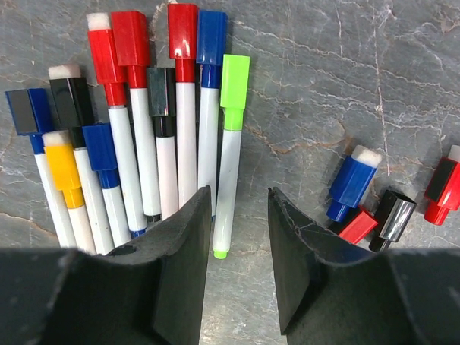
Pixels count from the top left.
does the gripper need to shift right to line up with the blue pen cap at <99, 136>
a) No
b) Yes
a) No
Within 1 inch, is the end effector aimed at the white barrel at <118, 115>?
a) Yes
b) No
b) No
What's the sideways correction so the jaws line up with the red cap at <130, 27>?
a) 1.9 inches right
b) 1.9 inches left
b) 1.9 inches left
Distance from the end of the fingers to the green cap at <235, 64>, please.
a) 4.8 inches
b) 2.5 inches
b) 2.5 inches
How far forward is the blue pen cap at <99, 136>, measured from the fingertips along where the gripper points?
a) 1.8 inches
b) 0.4 inches
c) 0.9 inches
c) 0.9 inches
